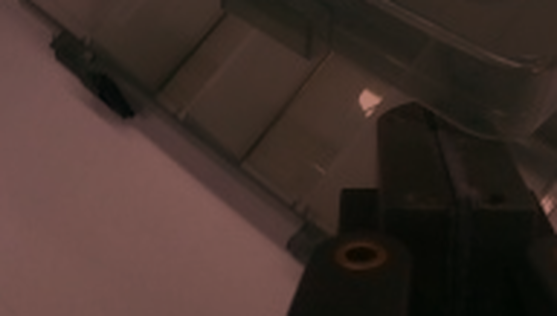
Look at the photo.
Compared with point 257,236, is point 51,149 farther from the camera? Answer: Yes
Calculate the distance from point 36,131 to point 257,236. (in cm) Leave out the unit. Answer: 11
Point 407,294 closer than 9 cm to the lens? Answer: Yes
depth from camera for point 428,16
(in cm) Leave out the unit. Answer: 9
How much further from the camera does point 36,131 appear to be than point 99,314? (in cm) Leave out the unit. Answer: 4
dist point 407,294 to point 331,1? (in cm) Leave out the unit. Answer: 6
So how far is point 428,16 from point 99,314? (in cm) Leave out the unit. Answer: 17
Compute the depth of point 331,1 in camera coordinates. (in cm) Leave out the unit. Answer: 10
